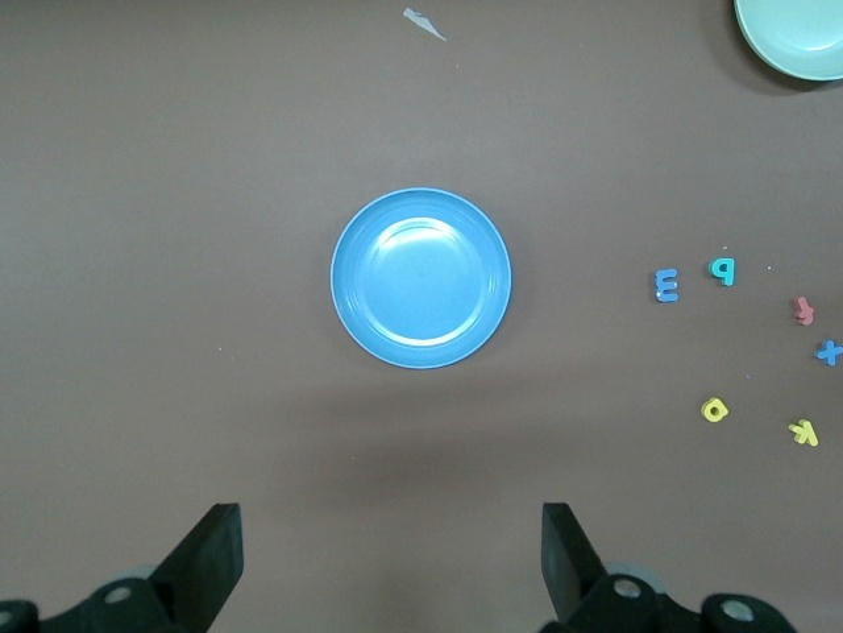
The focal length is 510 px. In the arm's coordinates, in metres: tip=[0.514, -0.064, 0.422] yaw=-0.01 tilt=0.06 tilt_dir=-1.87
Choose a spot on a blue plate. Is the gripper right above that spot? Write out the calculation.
Blue plate: at (419, 267)
Going straight down, the gripper lands at: (423, 324)
Gap right in the picture ≈ -0.003 m
Gap up in the picture ≈ 0.065 m
Picture right, in the arm's axes = (cos(yaw), sin(yaw)) = (cos(-0.01), sin(-0.01)) = (1.000, -0.010)
Picture up, in the arm's axes = (-sin(yaw), cos(yaw)) = (0.010, 1.000)
Move = gap right × picture right + gap up × picture up = -0.003 × (1.000, -0.010) + 0.065 × (0.010, 1.000) = (-0.002, 0.065) m
Target = tip + move = (0.514, -0.064) + (-0.002, 0.065) = (0.512, 0.001) m
Length of the move = √((-0.002)² + 0.065²) = 0.065 m
Lined up (within 0.02 m)? 0.065 ≥ 0.02, so no
